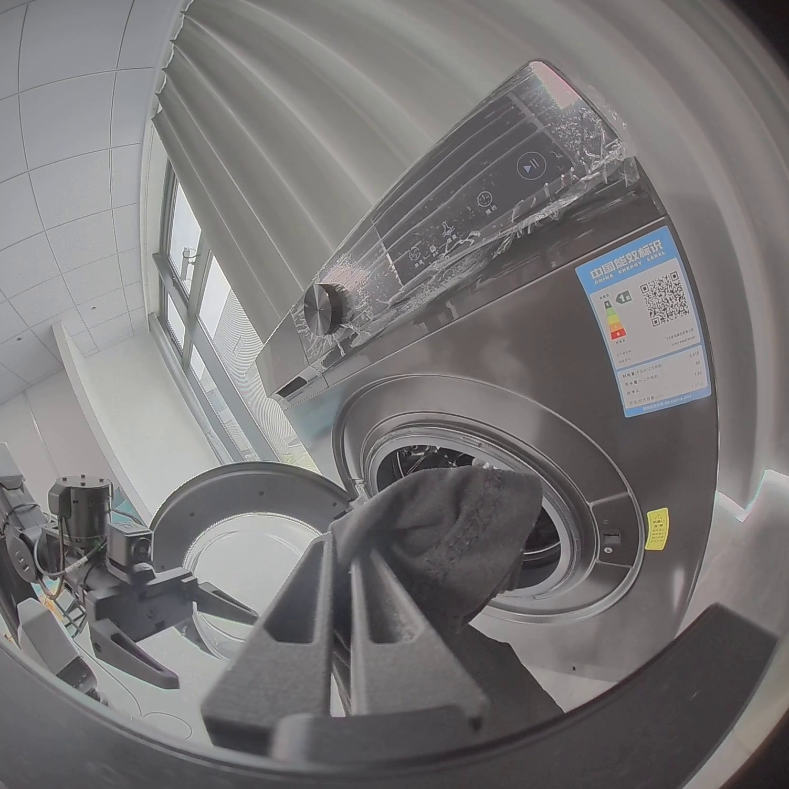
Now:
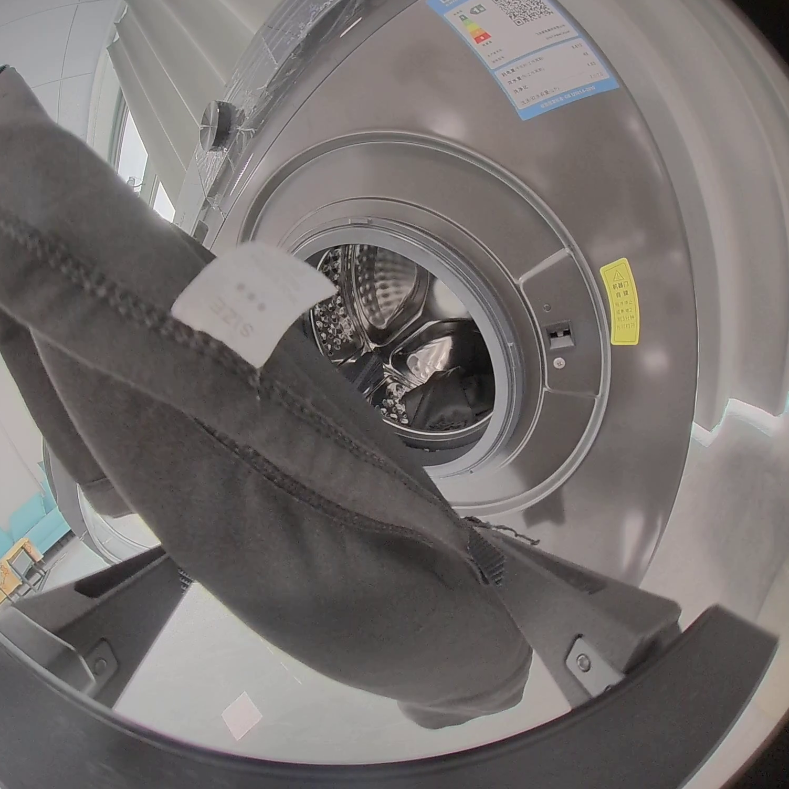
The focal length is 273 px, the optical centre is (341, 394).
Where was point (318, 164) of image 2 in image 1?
[432, 383]
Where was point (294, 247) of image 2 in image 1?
[398, 428]
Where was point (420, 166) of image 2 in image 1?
[528, 417]
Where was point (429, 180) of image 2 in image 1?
[533, 427]
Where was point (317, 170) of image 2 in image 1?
[430, 387]
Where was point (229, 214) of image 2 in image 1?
[333, 385]
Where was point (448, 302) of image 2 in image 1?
hidden
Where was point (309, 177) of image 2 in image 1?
[421, 388]
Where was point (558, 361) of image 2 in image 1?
[608, 549]
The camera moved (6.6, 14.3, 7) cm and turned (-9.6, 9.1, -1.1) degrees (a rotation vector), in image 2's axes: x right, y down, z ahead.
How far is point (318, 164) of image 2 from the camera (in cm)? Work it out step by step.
In image 1: (432, 383)
Lens distortion: too large to triangulate
Depth ≈ 18.9 cm
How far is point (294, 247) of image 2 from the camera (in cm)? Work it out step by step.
In image 1: (398, 428)
Lens distortion: too large to triangulate
Depth ≈ 26.3 cm
